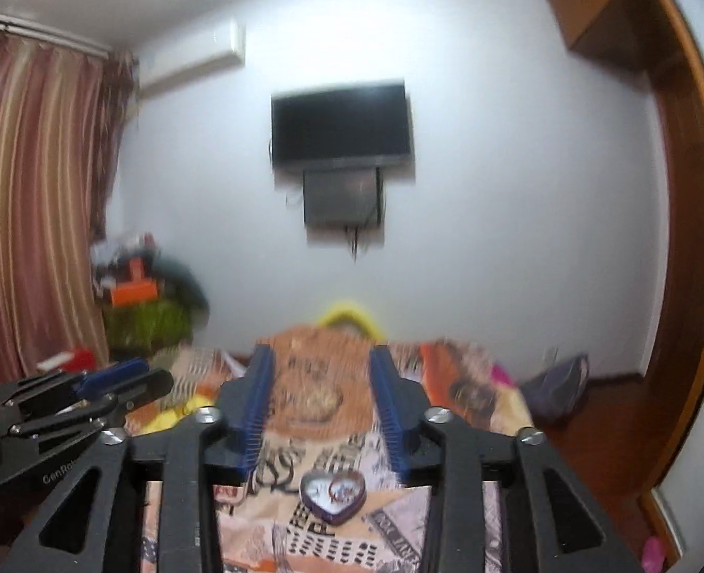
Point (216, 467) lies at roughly 0.06 metres from the camera.
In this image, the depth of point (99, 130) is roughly 1.50 metres.
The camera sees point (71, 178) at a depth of 1.33 metres.
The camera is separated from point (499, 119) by 1.37 metres.
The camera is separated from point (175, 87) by 1.63 metres.
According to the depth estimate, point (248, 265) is 1.78 metres from the camera.
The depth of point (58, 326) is 1.28 metres.
